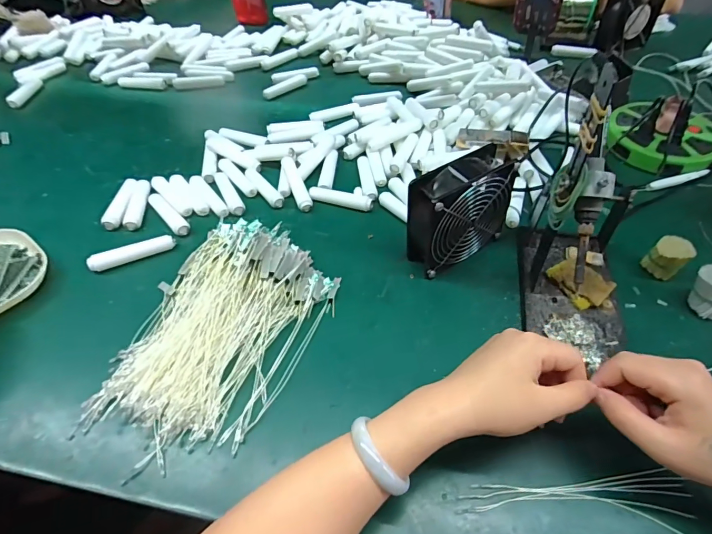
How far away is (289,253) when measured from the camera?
44.8 centimetres

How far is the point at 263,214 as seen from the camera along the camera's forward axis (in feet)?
1.818

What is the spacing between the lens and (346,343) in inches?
16.34

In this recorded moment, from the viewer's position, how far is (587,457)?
0.349 m

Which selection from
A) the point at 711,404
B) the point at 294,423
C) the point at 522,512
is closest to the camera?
the point at 711,404

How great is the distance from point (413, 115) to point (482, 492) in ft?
1.757

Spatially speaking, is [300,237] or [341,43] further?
[341,43]

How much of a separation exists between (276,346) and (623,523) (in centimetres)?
33.3

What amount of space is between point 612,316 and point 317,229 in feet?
1.181

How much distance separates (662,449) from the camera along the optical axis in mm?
250

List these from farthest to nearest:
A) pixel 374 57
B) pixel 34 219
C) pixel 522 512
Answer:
pixel 374 57
pixel 34 219
pixel 522 512

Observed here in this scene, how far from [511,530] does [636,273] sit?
321 mm

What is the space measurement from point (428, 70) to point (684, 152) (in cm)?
44.4

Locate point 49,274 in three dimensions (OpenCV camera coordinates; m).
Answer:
(-0.352, 0.008, 0.506)

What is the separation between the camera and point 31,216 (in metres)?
0.582

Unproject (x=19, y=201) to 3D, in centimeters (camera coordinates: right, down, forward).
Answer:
(-46.3, -9.0, 61.1)

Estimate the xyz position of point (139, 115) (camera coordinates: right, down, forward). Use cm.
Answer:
(-37.6, -26.8, 75.0)

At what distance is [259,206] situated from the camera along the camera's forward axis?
1.840 feet

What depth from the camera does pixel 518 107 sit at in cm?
65.1

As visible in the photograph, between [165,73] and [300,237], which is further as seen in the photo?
[165,73]

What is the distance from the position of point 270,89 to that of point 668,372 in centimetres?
74.1

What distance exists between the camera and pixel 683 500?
0.295 m

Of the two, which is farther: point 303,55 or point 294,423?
point 303,55
